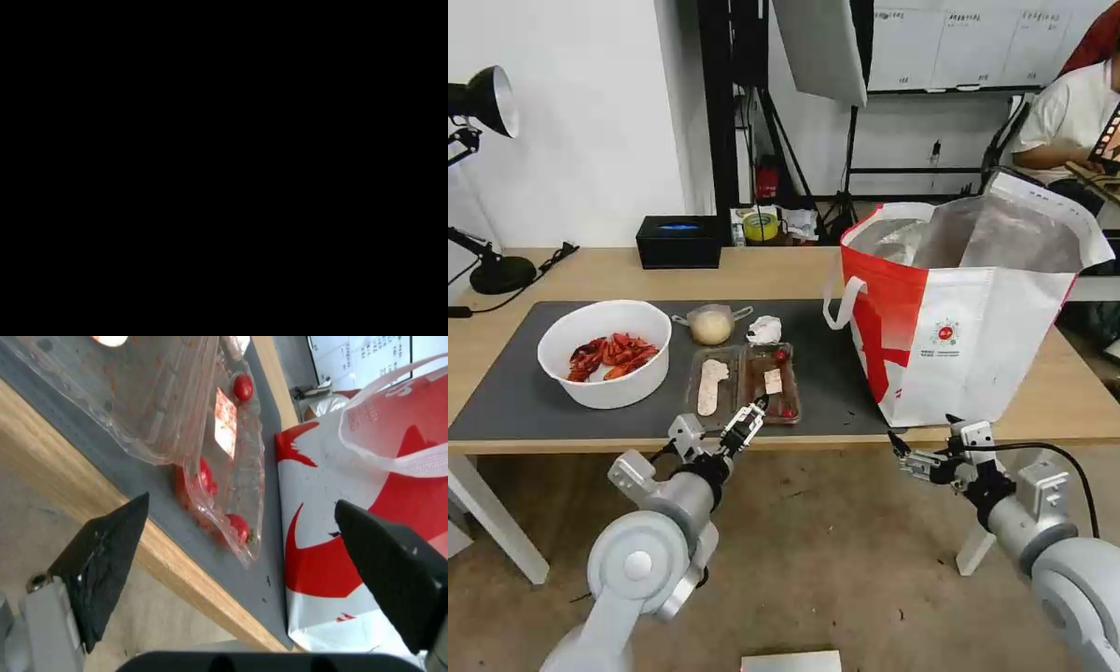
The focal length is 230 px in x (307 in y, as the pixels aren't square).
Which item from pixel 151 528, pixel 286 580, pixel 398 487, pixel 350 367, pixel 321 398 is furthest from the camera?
pixel 350 367

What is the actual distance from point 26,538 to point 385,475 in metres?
0.886

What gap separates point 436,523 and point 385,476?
0.190ft

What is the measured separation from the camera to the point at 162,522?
14.1 cm

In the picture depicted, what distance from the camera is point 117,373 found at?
0.130m

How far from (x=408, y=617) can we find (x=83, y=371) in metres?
0.159

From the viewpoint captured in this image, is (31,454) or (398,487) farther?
(398,487)

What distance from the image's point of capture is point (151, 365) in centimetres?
15.2

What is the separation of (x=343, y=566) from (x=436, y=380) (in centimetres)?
19.2

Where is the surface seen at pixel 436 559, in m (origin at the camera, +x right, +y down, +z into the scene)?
(0.070, 0.013, 0.073)

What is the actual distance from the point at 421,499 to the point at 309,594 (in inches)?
5.61

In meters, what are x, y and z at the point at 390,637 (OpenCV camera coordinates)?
(0.192, 0.115, 0.258)

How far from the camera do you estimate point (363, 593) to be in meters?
0.256

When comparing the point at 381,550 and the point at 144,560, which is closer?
the point at 381,550

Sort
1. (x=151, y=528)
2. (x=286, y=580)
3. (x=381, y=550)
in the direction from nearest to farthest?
1. (x=381, y=550)
2. (x=151, y=528)
3. (x=286, y=580)

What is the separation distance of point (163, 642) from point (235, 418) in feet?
3.290

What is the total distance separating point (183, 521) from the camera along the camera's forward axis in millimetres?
159

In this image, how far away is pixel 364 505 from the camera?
268 millimetres

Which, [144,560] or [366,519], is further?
[144,560]

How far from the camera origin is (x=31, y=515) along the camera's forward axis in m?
0.693

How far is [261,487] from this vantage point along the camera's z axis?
0.213 meters

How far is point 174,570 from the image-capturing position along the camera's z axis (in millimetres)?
144

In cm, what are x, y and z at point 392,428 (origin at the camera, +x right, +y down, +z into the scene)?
(20.5, -6.9, 27.2)
